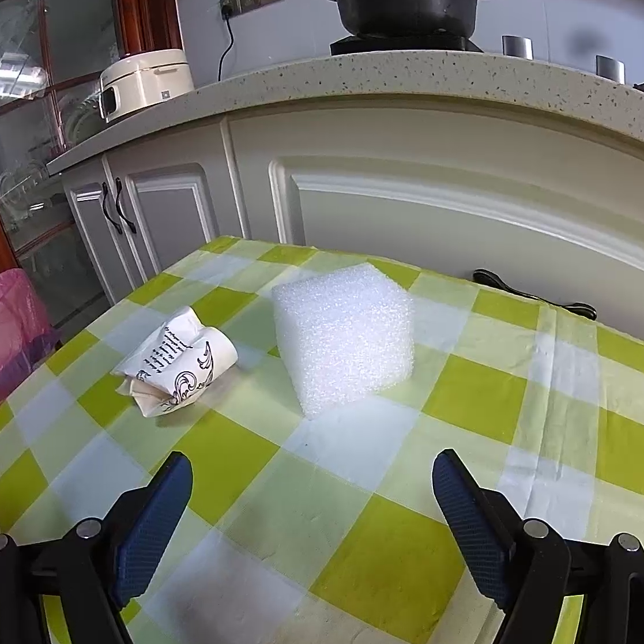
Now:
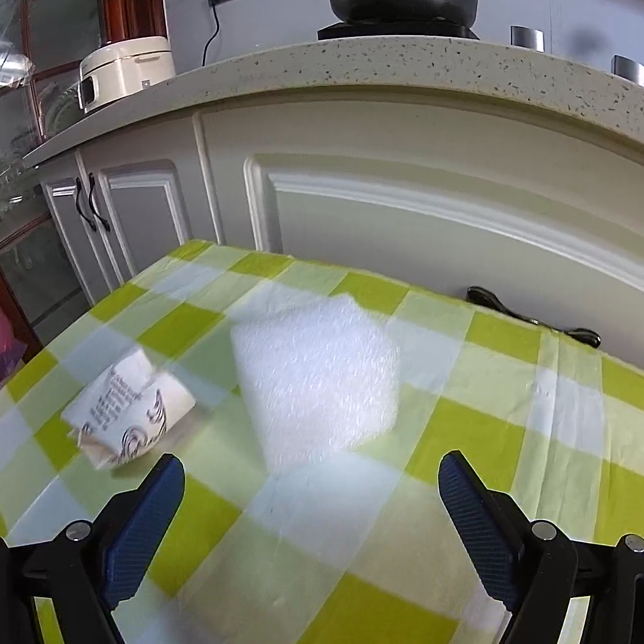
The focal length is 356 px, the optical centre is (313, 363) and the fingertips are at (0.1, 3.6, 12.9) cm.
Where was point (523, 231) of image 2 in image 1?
[519, 217]
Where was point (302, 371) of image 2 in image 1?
[335, 315]
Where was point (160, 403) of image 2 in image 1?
[209, 353]
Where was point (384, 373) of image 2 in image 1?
[402, 321]
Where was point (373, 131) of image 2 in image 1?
[384, 134]
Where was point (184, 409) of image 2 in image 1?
[228, 362]
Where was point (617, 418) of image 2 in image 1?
[612, 375]
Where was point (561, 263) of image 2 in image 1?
[554, 243]
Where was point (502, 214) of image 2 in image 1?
[500, 203]
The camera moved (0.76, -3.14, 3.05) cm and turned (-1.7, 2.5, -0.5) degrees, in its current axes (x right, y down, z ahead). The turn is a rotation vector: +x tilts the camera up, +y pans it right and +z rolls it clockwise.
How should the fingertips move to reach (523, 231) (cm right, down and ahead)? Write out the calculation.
Match in image 1: (519, 217)
Lens distortion: too large to triangulate
Depth ≈ 22.1 cm
Right of the camera ≈ 15.9 cm
Down from the camera ≈ -10.0 cm
Offset = (right, down, depth) - fingertips = (15.9, -10.0, 22.1) - (0.1, 3.6, 12.9) = (15.8, -13.6, 9.2) cm
Between the fingers? no
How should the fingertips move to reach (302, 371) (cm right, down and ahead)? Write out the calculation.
Match in image 1: (335, 315)
Lens distortion: small
Without the rotation = (335, 315) rotated by (1.7, -2.5, 0.5) degrees = (320, 304)
Parallax in y = 304 - 371 = -67 px
Pixels from centre = 304 - 363 = -59 px
Depth = (focal length × move down - pixels from centre × move ahead) / parallax = (356 × (-3.14) - (-59) × 3.05) / (-67) = (-1117.84 - (-179.95)) / (-67) = -937.89 / (-67) = 14.0 cm
Right of the camera = (x - centre x) × depth / focal length = (302 - 313) × 14.0 / 356 = -0.4 cm
Down from the camera = (y - centre y) × depth / focal length = (371 - 363) × 14.0 / 356 = 0.3 cm
Offset = (right, down, depth) - fingertips = (-0.4, 0.3, 14.0) - (0.1, 3.6, 12.9) = (-0.5, -3.3, 1.1) cm
Between the fingers? no
